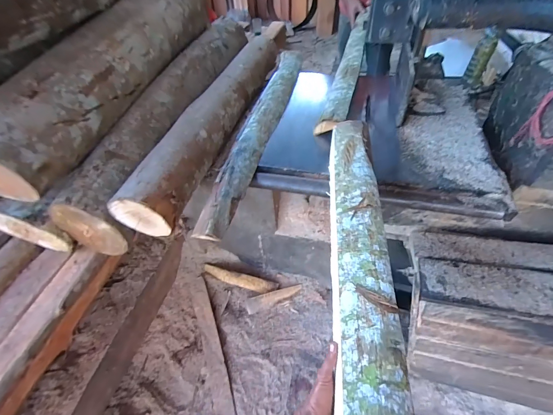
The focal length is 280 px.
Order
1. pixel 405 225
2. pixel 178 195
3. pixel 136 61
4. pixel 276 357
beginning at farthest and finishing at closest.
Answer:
1. pixel 276 357
2. pixel 405 225
3. pixel 136 61
4. pixel 178 195

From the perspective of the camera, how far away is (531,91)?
32.51 inches

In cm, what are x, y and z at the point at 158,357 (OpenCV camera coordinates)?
(-48.6, 62.3, 116.7)

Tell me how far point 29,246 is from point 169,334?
0.61m

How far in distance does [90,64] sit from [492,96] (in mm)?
1387

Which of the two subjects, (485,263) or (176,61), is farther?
(176,61)

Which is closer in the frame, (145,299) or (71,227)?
(71,227)

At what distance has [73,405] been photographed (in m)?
0.86

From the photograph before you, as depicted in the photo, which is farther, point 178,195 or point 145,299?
point 145,299

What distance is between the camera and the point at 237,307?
4.331ft

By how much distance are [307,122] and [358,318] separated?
0.73m

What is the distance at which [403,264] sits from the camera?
135.4cm

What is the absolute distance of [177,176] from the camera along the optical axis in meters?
0.80

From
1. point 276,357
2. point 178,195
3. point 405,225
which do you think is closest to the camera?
point 178,195

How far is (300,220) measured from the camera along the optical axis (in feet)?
3.70

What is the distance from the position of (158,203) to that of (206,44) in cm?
87.4

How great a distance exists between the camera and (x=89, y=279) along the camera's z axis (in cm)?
92.2

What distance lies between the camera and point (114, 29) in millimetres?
906

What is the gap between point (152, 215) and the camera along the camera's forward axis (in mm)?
735

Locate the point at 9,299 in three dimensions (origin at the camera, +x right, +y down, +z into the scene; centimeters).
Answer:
(-81.9, 28.1, 86.4)

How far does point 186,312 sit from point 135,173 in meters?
0.72

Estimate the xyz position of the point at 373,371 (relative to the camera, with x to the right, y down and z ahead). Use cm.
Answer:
(13.3, 22.6, 38.7)

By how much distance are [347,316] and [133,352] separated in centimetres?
94.9
